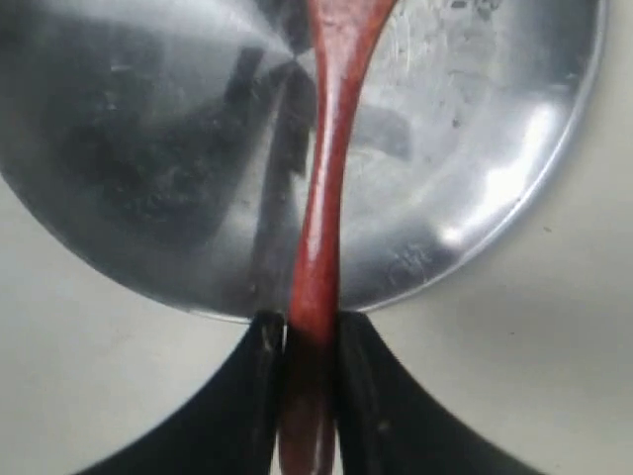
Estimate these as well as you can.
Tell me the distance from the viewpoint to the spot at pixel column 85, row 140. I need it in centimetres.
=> 16.4cm
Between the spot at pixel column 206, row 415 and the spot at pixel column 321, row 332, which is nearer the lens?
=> The spot at pixel column 206, row 415
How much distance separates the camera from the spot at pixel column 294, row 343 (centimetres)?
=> 10.4cm
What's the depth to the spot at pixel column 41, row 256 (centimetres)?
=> 18.1cm
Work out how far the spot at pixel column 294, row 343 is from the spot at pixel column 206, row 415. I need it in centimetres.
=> 3.3cm
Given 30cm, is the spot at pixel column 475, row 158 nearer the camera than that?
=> Yes
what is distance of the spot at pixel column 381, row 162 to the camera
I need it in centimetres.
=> 18.3cm
